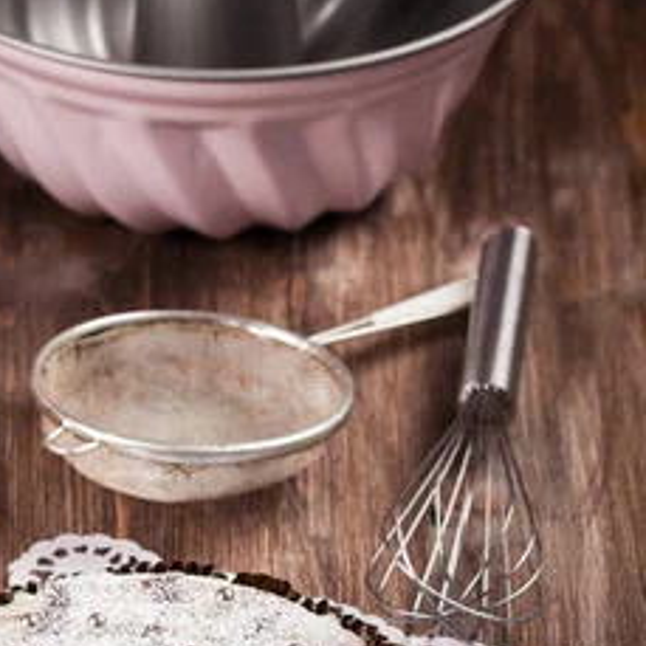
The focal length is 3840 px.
What distance separates the metal whisk from the camera? (Unit: metres) Number only. 1.3
